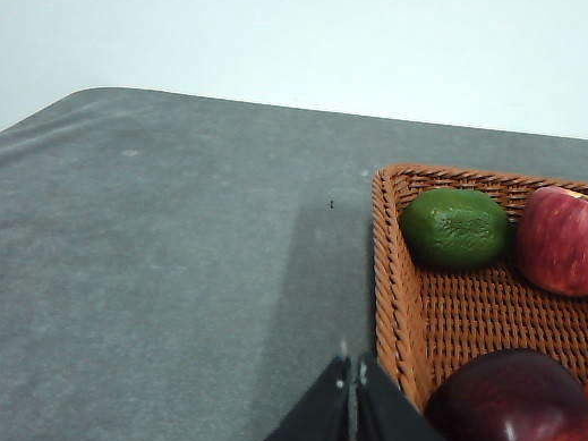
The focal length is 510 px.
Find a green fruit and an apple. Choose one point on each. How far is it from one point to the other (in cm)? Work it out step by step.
Green fruit: pixel (454, 229), depth ~ 34.8 cm
Apple: pixel (573, 235), depth ~ 32.8 cm
Gap across the image ~ 7.2 cm
Depth gap = 34.8 - 32.8 = 2.0 cm
Total distance = sqrt(gap across the image**2 + depth gap**2) = sqrt(7.2**2 + 2.0**2) = 7.5 cm
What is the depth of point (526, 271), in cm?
35.7
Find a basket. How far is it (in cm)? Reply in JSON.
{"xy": [440, 320], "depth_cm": 32.5}
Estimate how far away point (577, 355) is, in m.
0.314
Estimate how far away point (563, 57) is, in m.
0.681
